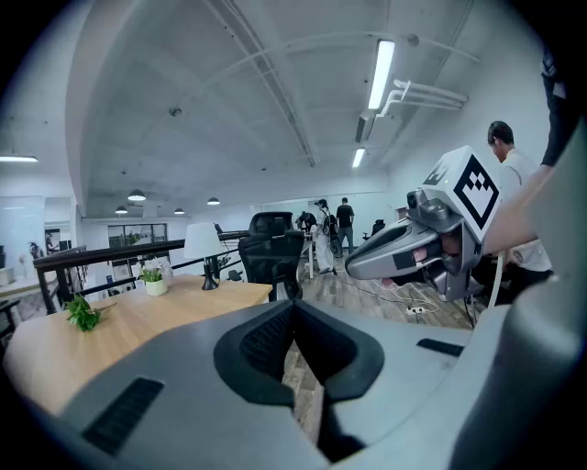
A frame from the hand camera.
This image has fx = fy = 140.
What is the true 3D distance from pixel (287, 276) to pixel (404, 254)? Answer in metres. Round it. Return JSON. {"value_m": 1.1}
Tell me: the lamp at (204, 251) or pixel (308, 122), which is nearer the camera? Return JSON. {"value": "lamp at (204, 251)"}
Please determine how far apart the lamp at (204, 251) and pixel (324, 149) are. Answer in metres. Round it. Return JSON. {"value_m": 4.8}
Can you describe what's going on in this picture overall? A wide, fisheye view shows a bright indoor workspace with white walls, a wood-look floor and a light wooden table holding a table lamp and some greenery. Gray gripper jaws fill the foreground, and another gray handheld device with a black-and-white patterned marker is on the right. Several people are around the room, some of them standing in the background.
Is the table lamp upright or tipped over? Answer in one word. Upright
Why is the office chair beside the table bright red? The office chair beside the table is actually black, not red.
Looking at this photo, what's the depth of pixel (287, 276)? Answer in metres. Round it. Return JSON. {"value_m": 1.1}
